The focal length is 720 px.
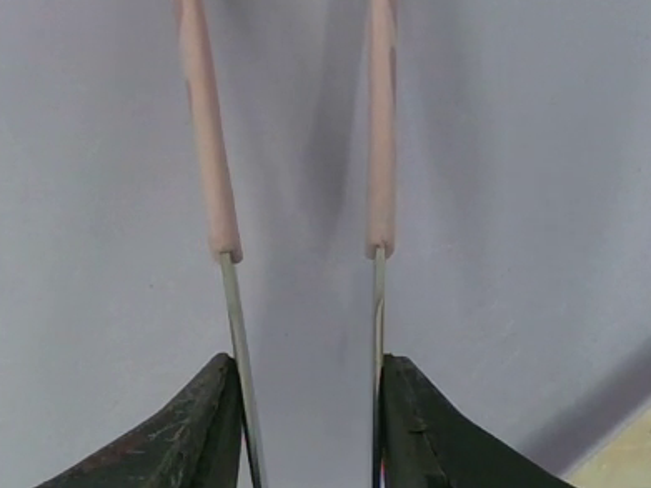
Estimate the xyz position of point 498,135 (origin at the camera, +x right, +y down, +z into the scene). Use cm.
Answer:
(4.6, -2.8, 19.0)

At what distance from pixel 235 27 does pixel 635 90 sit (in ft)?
0.348

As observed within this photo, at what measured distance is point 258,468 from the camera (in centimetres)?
19.3

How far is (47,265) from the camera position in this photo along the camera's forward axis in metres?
0.193

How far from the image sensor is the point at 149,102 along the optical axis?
7.54 inches

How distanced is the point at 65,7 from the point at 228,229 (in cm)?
7.2

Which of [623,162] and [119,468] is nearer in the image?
[119,468]

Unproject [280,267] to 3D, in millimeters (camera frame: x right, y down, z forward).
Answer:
(-12, 6, 192)

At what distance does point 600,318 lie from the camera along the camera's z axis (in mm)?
191

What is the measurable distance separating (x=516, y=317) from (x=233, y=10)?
11.0 cm

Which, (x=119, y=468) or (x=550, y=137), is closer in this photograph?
(x=119, y=468)

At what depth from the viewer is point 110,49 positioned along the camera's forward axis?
0.627ft

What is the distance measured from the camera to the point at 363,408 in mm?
193

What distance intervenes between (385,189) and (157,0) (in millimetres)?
77

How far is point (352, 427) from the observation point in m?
0.193

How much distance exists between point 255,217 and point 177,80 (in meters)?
0.041

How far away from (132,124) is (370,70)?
0.064 meters

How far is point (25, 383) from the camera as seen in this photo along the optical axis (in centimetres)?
19.5

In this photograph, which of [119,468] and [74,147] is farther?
[74,147]

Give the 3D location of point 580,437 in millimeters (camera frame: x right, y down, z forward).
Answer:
(68, 52, 189)

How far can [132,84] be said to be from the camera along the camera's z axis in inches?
7.53
